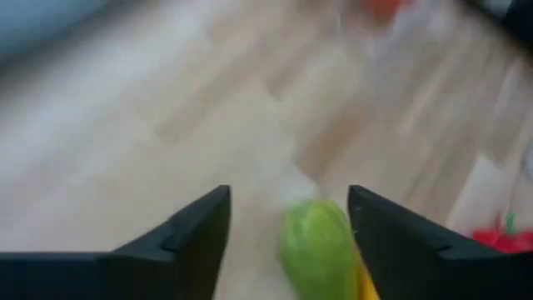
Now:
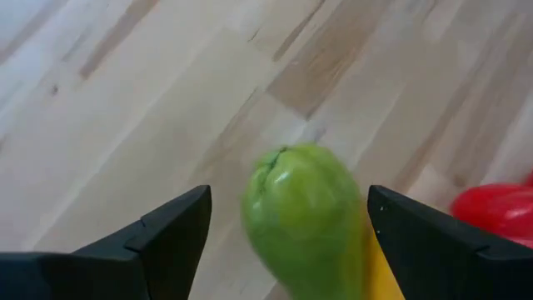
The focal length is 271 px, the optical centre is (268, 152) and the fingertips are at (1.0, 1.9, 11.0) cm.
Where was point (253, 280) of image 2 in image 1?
out of view
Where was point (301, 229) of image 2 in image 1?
[321, 252]
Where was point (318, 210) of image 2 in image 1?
[331, 241]
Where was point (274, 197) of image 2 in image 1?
[302, 232]
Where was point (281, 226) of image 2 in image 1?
[307, 249]
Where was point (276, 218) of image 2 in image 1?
[304, 244]
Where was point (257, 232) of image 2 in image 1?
[288, 257]
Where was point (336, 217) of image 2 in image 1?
[342, 247]
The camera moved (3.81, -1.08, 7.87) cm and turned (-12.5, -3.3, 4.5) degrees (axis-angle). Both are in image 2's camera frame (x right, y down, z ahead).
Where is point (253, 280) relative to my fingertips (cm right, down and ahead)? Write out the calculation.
Match in image 1: out of view, so can't triangulate
Depth by eye ≈ 17.9 cm
Right of the camera = (x − centre x) × depth ÷ focal length = (253 − 268) × 17.9 ÷ 271 = -1.0 cm
Down from the camera = (y − centre y) × depth ÷ focal length = (280 − 152) × 17.9 ÷ 271 = 8.5 cm
From the fingertips = (right, down, depth) − fingertips = (-1.0, 8.5, 17.9) − (1.0, 1.9, 11.0) = (-2.0, 6.6, 6.9) cm
Between the fingers? no
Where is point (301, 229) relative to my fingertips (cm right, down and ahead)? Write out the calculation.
Match in image 1: (321, 252)
Lens distortion: small
With the camera's turn undone = (321, 252) rotated by (12.5, 3.3, -4.5) degrees = (339, 185)
Shift in y = 185 − 229 = -44 px
Pixels from centre = 185 − 152 = 33 px
Depth = (focal length × move down − pixels from centre × move ahead) ÷ shift = (271 × (-1.08) − 33 × 7.87) ÷ (-44) = (-292.68 − 259.71) ÷ (-44) = -552.39 ÷ (-44) = 12.6 cm
Right of the camera = (x − centre x) × depth ÷ focal length = (301 − 268) × 12.6 ÷ 271 = 1.5 cm
Down from the camera = (y − centre y) × depth ÷ focal length = (229 − 152) × 12.6 ÷ 271 = 3.6 cm
From the fingertips = (right, down, depth) − fingertips = (1.5, 3.6, 12.6) − (1.0, 1.9, 11.0) = (0.5, 1.7, 1.6) cm
Between the fingers? no
